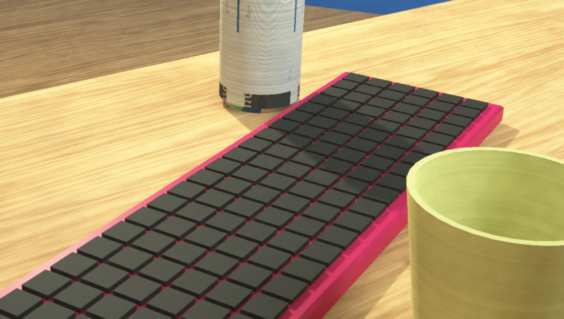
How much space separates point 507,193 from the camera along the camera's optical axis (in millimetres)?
395

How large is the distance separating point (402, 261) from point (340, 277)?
0.06 metres

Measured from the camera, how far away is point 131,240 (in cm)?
45.3

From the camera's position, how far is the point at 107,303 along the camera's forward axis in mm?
400

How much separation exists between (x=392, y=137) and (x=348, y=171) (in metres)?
0.06

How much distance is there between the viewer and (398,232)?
1.637 ft

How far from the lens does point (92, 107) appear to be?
0.65m

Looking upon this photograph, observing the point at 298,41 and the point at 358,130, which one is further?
the point at 298,41

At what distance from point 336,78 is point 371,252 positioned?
0.25 m

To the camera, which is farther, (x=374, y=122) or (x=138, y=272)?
(x=374, y=122)

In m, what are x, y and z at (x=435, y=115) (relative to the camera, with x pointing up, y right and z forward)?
(0.030, 0.107, 0.622)

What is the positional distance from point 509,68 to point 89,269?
47.3 cm

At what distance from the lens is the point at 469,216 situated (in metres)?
0.40

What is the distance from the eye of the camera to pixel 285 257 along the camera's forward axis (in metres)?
0.44

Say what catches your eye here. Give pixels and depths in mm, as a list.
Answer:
- keyboard (263, 214): 482 mm

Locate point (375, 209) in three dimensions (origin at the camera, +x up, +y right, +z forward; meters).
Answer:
(-0.027, 0.052, 0.493)

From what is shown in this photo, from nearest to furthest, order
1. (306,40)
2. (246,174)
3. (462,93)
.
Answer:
(246,174) < (462,93) < (306,40)

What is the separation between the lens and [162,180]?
551 millimetres
